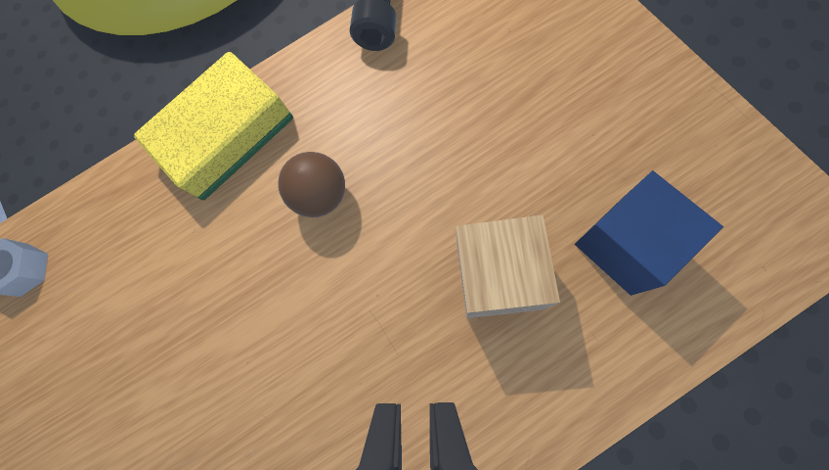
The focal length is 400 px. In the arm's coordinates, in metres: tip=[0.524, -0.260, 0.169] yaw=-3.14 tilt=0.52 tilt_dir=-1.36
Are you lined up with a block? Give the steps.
Block: at (505, 266)
Going straight down, the gripper lands at: (439, 387)
Offset right in the image ~ 0.036 m
Offset up in the image ~ 0.059 m
Image right, in the arm's axes = (cos(yaw), sin(yaw)) = (cos(-3.14), sin(-3.14)) = (-1.000, -0.002)
Image up, in the arm's axes = (-sin(yaw), cos(yaw)) = (0.002, -1.000)
Move = offset right * image right + offset up * image up = 0.036 * (-1.000, -0.002) + 0.059 * (0.002, -1.000) = (-0.036, -0.059) m
Target = tip + move = (0.524, -0.260) + (-0.036, -0.059) = (0.488, -0.319) m
Length of the move = sqrt((-0.036)**2 + (-0.059)**2) = 0.069 m
Lined up (within 0.02 m)? 0.069 >= 0.02, so no
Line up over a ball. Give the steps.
Ball: at (311, 184)
Going straight down, the gripper lands at: (439, 387)
Offset right in the image ~ -0.067 m
Offset up in the image ~ 0.111 m
Image right, in the arm's axes = (cos(yaw), sin(yaw)) = (cos(-3.14), sin(-3.14)) = (-1.000, -0.002)
Image up, in the arm's axes = (-sin(yaw), cos(yaw)) = (0.002, -1.000)
Move = offset right * image right + offset up * image up = -0.067 * (-1.000, -0.002) + 0.111 * (0.002, -1.000) = (0.067, -0.111) m
Target = tip + move = (0.524, -0.260) + (0.067, -0.111) = (0.591, -0.371) m
Length of the move = sqrt(0.067**2 + (-0.111)**2) = 0.130 m
Lined up before the move (within 0.02 m)? 0.130 >= 0.02, so no
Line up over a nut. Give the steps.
Nut: at (22, 267)
Going straight down, the gripper lands at: (439, 387)
Offset right in the image ~ -0.266 m
Offset up in the image ~ 0.075 m
Image right, in the arm's axes = (cos(yaw), sin(yaw)) = (cos(-3.14), sin(-3.14)) = (-1.000, -0.002)
Image up, in the arm's axes = (-sin(yaw), cos(yaw)) = (0.002, -1.000)
Move = offset right * image right + offset up * image up = -0.266 * (-1.000, -0.002) + 0.075 * (0.002, -1.000) = (0.266, -0.074) m
Target = tip + move = (0.524, -0.260) + (0.266, -0.074) = (0.790, -0.334) m
Length of the move = sqrt(0.266**2 + (-0.074)**2) = 0.276 m
Lined up before the move (within 0.02 m)? 0.276 >= 0.02, so no
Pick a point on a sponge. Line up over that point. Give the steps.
Sponge: at (213, 126)
Going straight down, the gripper lands at: (439, 387)
Offset right in the image ~ -0.138 m
Offset up in the image ~ 0.159 m
Image right, in the arm's axes = (cos(yaw), sin(yaw)) = (cos(-3.14), sin(-3.14)) = (-1.000, -0.002)
Image up, in the arm's axes = (-sin(yaw), cos(yaw)) = (0.002, -1.000)
Move = offset right * image right + offset up * image up = -0.138 * (-1.000, -0.002) + 0.159 * (0.002, -1.000) = (0.138, -0.159) m
Target = tip + move = (0.524, -0.260) + (0.138, -0.159) = (0.662, -0.419) m
Length of the move = sqrt(0.138**2 + (-0.159)**2) = 0.211 m
Lined up before the move (within 0.02 m)? 0.211 >= 0.02, so no
